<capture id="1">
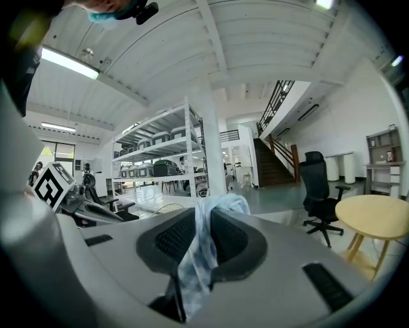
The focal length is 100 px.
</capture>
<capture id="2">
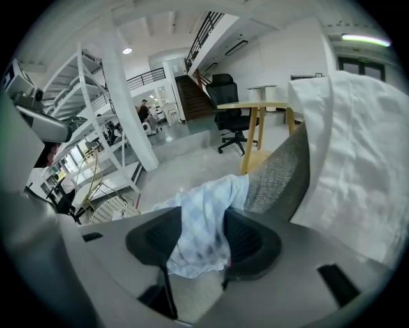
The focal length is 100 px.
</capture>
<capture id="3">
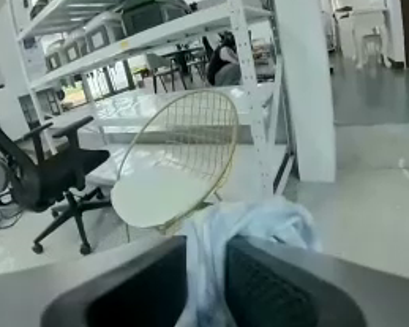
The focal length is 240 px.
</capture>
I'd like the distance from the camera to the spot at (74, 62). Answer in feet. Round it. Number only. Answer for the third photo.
4
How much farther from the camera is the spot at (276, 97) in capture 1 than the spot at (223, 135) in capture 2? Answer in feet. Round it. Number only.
4
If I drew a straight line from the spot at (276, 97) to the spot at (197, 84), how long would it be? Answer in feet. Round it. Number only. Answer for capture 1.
12
